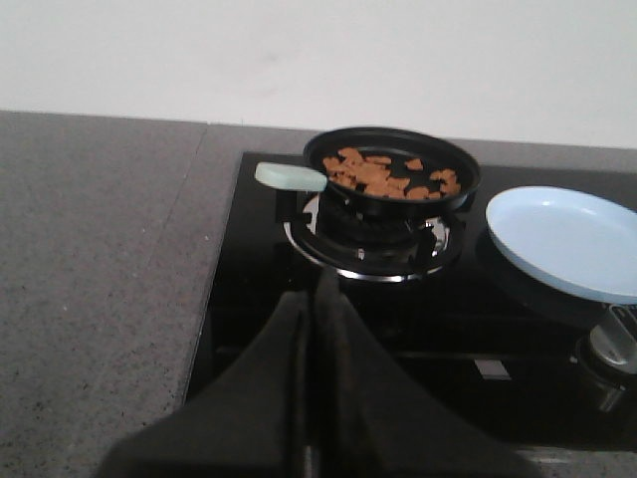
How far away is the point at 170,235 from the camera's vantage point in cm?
47.9

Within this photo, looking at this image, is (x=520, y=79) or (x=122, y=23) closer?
(x=122, y=23)

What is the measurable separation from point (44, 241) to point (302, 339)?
0.435 m

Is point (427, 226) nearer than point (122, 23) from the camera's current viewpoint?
Yes

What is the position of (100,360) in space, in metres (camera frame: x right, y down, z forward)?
(-0.155, 0.102, 0.348)

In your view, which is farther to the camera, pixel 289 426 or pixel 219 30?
pixel 219 30

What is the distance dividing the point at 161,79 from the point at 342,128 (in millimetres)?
316

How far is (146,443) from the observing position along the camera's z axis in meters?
0.056

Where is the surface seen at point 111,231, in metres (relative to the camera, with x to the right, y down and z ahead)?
(-0.202, 0.014, 0.478)

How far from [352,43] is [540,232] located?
0.350m

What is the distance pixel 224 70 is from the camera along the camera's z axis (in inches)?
26.94

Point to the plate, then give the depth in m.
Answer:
(567, 243), 0.511 m

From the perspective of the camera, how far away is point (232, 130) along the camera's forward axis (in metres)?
0.708

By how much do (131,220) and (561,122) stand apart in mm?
633

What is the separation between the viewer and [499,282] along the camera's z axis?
0.452m

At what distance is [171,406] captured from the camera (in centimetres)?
33.5

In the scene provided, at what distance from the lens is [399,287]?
0.433 metres

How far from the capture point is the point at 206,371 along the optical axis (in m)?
0.344
